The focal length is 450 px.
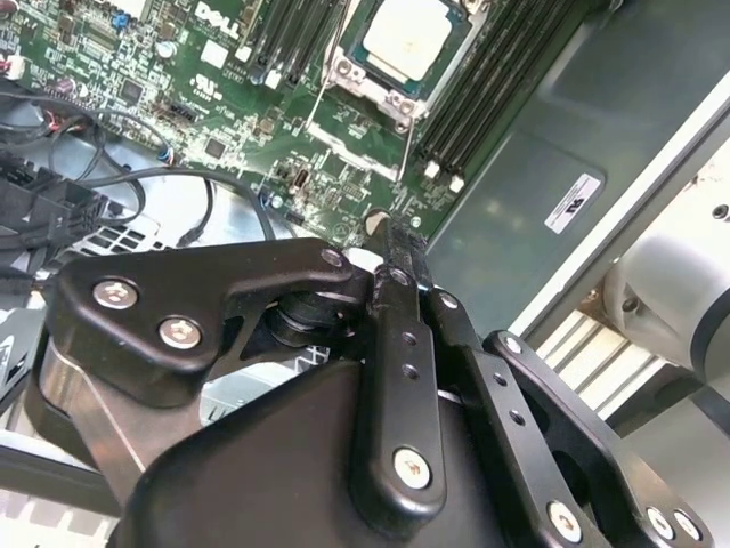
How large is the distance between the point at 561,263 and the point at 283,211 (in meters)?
0.199

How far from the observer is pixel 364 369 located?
8.6cm

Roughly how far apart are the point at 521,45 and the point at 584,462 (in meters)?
0.268

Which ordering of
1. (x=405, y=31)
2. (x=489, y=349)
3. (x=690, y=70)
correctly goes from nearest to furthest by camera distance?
1. (x=489, y=349)
2. (x=690, y=70)
3. (x=405, y=31)

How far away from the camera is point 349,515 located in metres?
0.060

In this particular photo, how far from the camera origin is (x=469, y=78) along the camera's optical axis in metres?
0.290

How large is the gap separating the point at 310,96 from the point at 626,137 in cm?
18.4

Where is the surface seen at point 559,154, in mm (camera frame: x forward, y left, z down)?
(244, -107, -64)

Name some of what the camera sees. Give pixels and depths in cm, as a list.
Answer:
- cpu [406,34]: 27.1 cm

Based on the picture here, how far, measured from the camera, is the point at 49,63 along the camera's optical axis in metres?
0.269

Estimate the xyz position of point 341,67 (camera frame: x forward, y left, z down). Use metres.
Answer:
(0.278, 0.013, -0.126)

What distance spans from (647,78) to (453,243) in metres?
0.143

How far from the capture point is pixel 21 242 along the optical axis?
0.232 meters

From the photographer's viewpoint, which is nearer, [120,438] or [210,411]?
[120,438]

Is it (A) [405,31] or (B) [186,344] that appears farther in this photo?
(A) [405,31]

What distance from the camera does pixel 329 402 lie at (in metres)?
0.077

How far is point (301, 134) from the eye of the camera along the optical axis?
30.0 cm

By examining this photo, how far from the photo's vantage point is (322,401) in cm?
7.6
